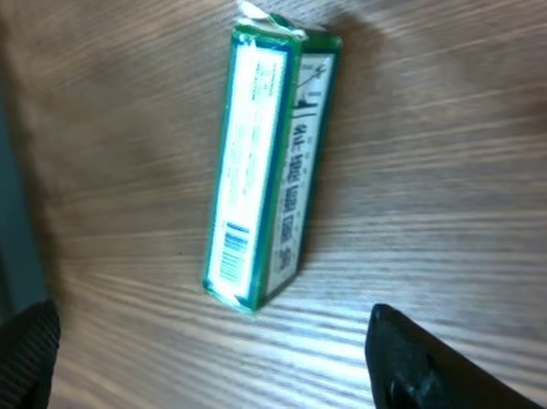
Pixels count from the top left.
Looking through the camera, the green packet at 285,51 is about 13.0 centimeters away.
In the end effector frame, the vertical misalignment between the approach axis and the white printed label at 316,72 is 3.7 centimeters up.
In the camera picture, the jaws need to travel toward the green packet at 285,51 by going up.
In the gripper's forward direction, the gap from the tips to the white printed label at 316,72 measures 7.0 centimeters.
